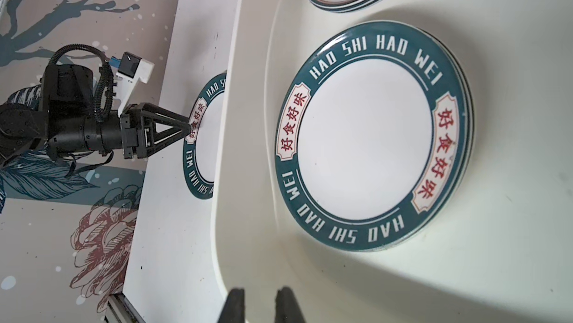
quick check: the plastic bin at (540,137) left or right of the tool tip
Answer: right
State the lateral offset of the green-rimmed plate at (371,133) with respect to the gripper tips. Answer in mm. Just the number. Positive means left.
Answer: -97
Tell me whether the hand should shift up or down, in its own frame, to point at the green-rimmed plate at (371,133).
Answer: down
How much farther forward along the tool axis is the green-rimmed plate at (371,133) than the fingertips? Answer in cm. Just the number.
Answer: 17.0
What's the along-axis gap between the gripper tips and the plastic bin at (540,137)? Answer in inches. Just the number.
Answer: 4.0
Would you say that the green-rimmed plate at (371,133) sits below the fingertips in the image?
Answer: no
